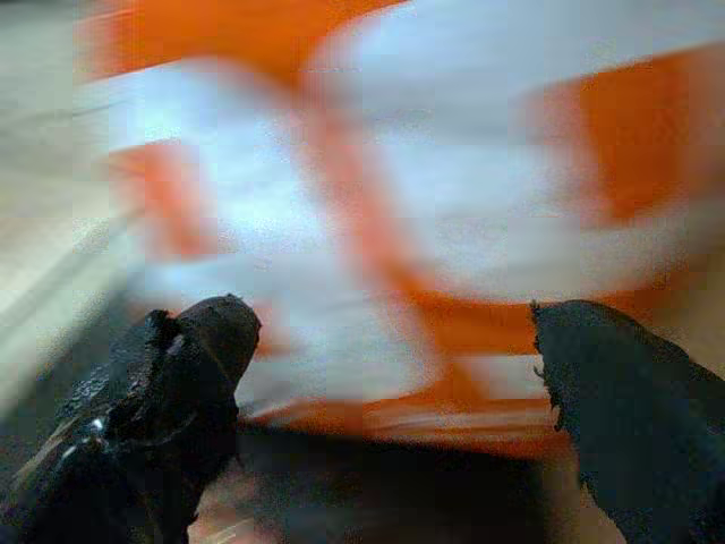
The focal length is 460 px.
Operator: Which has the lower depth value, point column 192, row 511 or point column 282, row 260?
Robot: point column 192, row 511
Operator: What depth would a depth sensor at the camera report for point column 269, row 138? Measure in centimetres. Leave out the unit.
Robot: 18.7
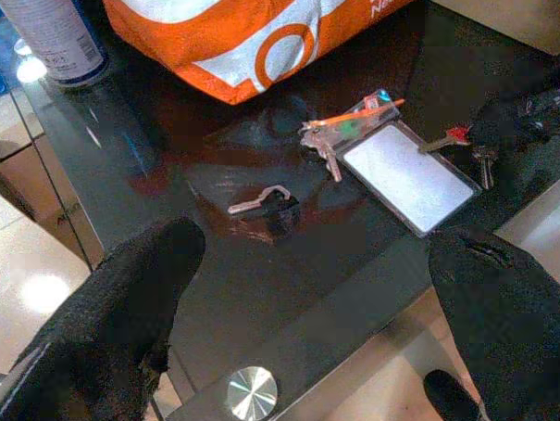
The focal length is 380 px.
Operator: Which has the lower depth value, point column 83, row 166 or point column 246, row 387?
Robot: point column 246, row 387
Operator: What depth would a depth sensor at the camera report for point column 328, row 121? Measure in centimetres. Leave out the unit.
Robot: 29.9
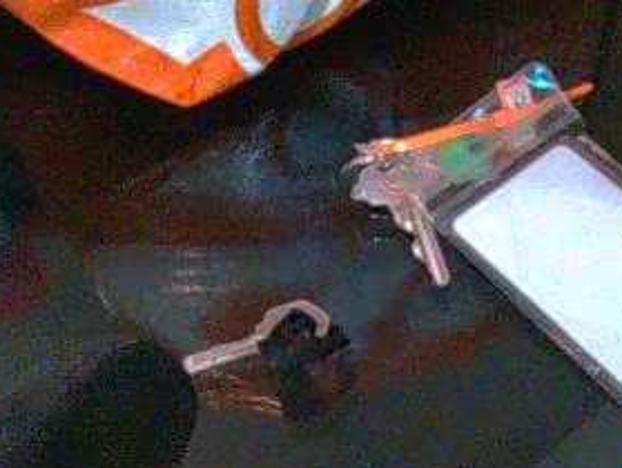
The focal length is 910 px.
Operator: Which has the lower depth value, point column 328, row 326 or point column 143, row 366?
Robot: point column 143, row 366
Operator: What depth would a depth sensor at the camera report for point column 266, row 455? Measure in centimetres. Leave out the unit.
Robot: 26.7
